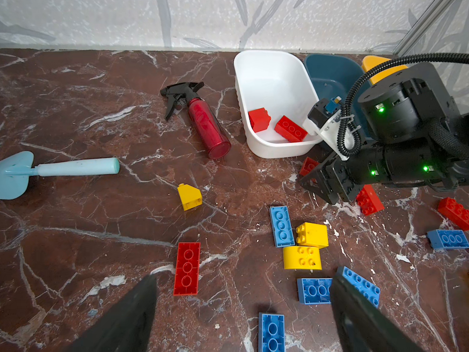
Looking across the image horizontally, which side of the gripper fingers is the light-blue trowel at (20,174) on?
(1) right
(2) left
2

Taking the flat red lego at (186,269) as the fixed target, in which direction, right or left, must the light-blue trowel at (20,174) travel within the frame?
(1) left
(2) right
2

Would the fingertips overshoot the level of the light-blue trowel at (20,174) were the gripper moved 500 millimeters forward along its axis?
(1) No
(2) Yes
2

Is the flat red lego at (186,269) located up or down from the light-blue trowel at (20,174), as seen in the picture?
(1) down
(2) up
1

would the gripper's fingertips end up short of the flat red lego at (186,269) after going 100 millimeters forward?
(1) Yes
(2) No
1

